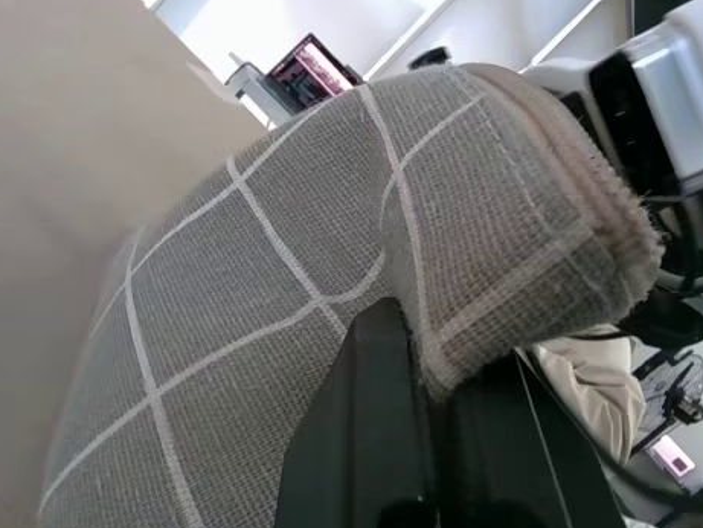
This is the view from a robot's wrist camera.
What's the depth to the spot at pixel 514,106? Answer in inches. No need to be exact. Reply in plain English.
Answer:
Somewhere near 4 inches.
Which is farther away in this picture, the spot at pixel 109,424 or the spot at pixel 83,202? Reply in plain English.
Answer:
That would be the spot at pixel 83,202.
Depth check: is the spot at pixel 339,325 in front of the spot at pixel 397,302 from the camera's point of view?
Answer:
no
Which is at less depth: the spot at pixel 163,324 or the spot at pixel 182,205? Reply in plain English.
Answer:
The spot at pixel 163,324 is the nearer one.
Can you measure the spot at pixel 109,424 to the spot at pixel 163,324? Answer in inches. No need to be exact. Reply in plain English.
Answer:
About 1 inch.
